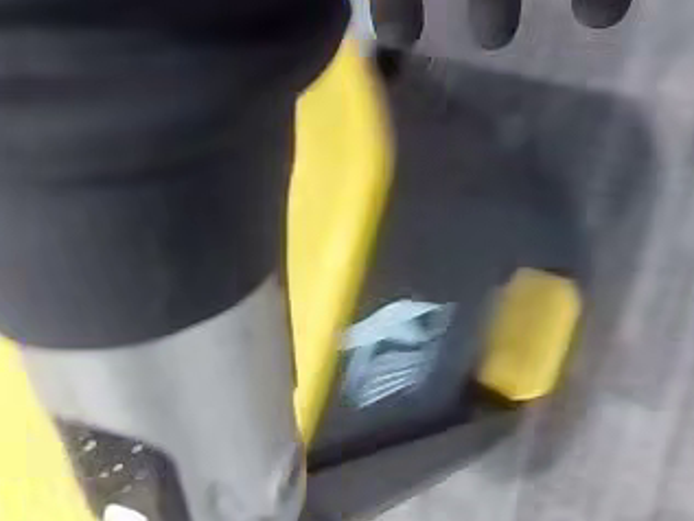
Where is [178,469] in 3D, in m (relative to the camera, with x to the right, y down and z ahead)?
(-0.019, 0.024, 0.083)

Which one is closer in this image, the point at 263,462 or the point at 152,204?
the point at 152,204

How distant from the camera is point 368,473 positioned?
43.4 centimetres

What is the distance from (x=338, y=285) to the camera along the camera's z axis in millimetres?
321

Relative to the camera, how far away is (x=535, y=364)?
623 mm

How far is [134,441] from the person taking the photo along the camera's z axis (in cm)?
8.0

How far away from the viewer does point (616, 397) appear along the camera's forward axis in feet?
2.061

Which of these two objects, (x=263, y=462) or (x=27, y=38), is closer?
(x=27, y=38)

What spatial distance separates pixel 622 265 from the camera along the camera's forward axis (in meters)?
0.630

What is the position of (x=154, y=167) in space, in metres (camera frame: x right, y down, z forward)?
(-0.016, -0.008, 0.056)

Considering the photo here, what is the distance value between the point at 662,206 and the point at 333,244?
42.2 cm

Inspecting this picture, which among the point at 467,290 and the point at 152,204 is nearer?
the point at 152,204

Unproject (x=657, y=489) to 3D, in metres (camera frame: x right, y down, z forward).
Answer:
(0.281, 0.206, 0.600)

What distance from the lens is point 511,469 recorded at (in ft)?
2.287

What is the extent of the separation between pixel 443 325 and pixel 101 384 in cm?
40.3

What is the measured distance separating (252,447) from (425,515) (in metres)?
0.731

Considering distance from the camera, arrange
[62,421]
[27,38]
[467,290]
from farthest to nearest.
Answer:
[467,290] > [62,421] > [27,38]

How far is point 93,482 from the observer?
85mm

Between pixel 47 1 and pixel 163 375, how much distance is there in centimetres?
4.0

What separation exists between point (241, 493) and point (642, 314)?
60.3 cm

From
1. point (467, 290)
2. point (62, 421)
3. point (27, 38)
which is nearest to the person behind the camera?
point (27, 38)

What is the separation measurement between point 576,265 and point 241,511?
621 millimetres

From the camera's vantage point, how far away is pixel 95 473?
84 mm
